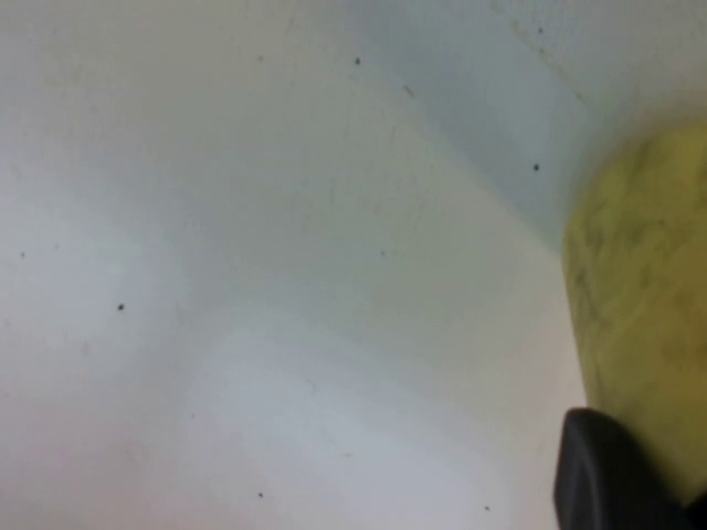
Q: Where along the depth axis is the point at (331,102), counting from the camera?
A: 17.0 centimetres
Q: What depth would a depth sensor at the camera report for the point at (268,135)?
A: 17.4 centimetres
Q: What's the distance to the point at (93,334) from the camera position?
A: 20.9 centimetres
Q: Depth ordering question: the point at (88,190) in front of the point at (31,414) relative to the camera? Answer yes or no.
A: yes
